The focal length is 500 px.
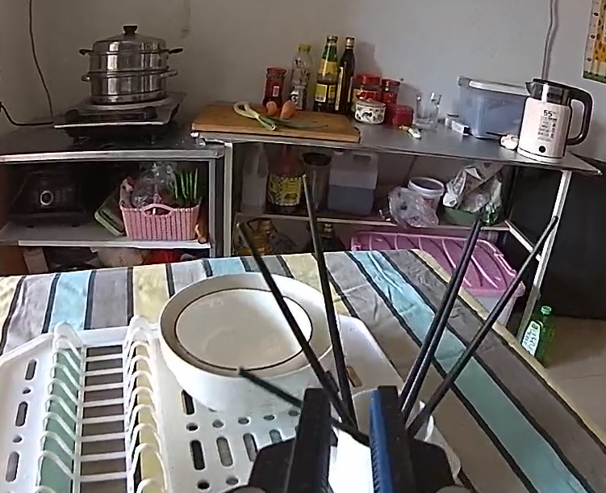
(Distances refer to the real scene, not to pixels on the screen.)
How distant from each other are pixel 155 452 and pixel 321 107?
1.437 meters

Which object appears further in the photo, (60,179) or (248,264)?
(60,179)

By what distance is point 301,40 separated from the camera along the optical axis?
5.175 ft

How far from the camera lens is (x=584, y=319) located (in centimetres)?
190.4

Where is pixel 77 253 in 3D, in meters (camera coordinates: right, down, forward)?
(-0.745, 0.015, 1.523)

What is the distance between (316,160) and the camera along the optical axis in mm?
1659

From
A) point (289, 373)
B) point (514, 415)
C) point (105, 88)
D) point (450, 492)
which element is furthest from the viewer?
point (105, 88)

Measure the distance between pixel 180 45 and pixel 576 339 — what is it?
1.865 metres

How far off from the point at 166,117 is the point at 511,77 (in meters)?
1.234

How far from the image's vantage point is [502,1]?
1538mm

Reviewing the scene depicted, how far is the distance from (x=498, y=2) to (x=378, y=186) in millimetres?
821

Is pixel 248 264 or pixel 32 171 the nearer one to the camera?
pixel 248 264

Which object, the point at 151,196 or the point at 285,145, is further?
the point at 285,145

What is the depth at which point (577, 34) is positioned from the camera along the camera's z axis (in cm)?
159.2

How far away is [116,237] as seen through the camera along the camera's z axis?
4.411 feet

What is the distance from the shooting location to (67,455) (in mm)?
345

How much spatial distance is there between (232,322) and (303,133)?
890mm

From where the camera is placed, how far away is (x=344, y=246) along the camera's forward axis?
177.7cm

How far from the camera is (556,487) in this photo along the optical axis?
1.143 feet

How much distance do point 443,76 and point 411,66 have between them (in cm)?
12.1

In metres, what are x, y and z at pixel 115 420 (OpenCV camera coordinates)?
(-0.166, 0.148, 0.393)

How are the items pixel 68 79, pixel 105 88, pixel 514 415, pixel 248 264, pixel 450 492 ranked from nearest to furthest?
pixel 450 492, pixel 514 415, pixel 248 264, pixel 105 88, pixel 68 79

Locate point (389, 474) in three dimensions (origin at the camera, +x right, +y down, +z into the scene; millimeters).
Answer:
(15, 41, 82)
